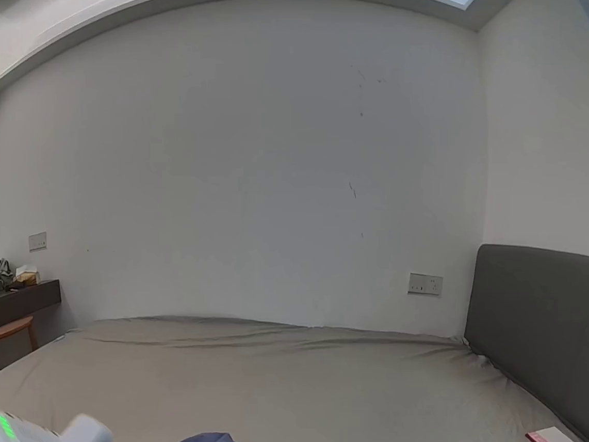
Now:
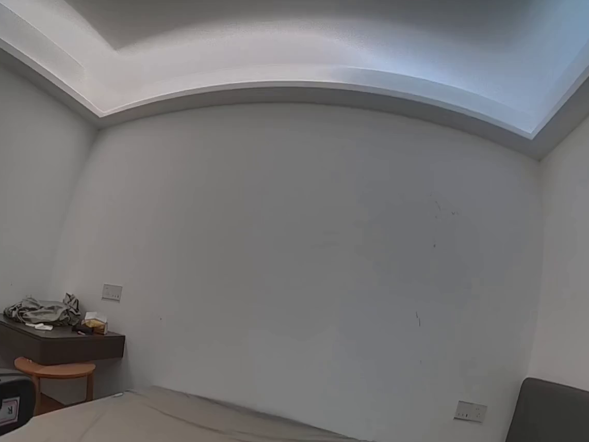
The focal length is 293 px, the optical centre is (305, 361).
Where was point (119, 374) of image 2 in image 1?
[59, 317]
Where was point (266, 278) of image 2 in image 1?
[184, 178]
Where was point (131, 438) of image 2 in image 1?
[69, 371]
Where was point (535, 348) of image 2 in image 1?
[488, 215]
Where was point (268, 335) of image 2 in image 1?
[196, 236]
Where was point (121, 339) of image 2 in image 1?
[55, 284]
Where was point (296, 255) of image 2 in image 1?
[211, 149]
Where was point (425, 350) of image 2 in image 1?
[365, 223]
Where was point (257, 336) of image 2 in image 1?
[184, 240]
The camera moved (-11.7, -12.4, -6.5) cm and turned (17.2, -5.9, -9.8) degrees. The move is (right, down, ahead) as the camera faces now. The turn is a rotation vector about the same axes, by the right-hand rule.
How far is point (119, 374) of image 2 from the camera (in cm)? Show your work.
In image 1: (59, 317)
Lens distortion: too large to triangulate
Depth by eye ≈ 161.6 cm
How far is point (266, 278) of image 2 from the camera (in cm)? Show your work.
In image 1: (184, 178)
Lens distortion: too large to triangulate
Depth by eye ≈ 144.0 cm
